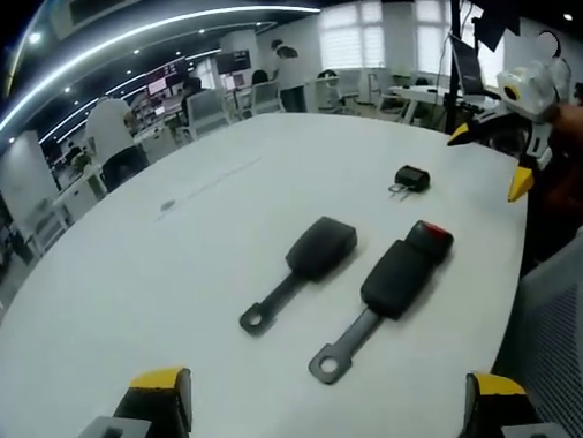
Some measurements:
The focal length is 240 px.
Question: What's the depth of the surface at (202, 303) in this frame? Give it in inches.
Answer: About 9.9 in

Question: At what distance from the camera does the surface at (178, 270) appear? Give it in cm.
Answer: About 30.4 cm

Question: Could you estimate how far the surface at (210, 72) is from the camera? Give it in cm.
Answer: About 335.1 cm

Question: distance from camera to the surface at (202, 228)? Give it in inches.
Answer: About 14.8 in

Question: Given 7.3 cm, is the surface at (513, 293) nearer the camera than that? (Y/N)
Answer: N

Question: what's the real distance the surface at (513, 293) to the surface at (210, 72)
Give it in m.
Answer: About 4.378 m

